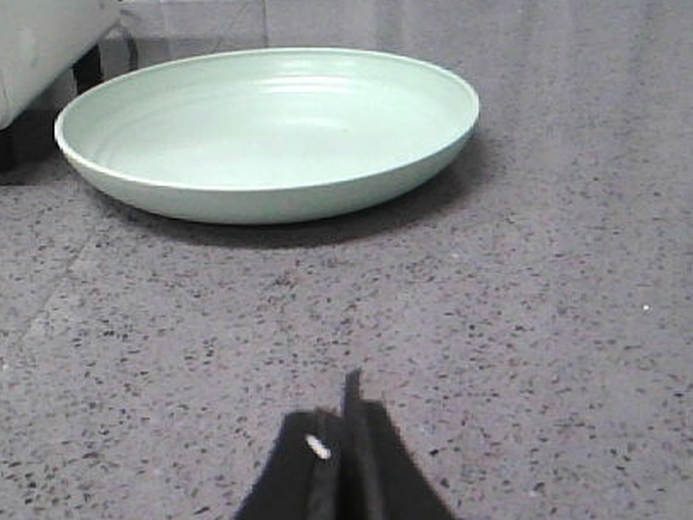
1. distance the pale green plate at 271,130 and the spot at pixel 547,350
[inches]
8.6 in
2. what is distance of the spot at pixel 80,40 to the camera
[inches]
18.3 in
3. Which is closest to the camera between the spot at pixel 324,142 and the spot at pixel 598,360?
the spot at pixel 598,360
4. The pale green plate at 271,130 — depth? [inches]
17.0 in
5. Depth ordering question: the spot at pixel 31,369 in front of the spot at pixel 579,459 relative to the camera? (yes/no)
no
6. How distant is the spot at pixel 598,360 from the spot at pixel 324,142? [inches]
7.9 in
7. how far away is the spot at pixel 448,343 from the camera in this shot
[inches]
10.6 in
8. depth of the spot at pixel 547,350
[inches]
10.4 in
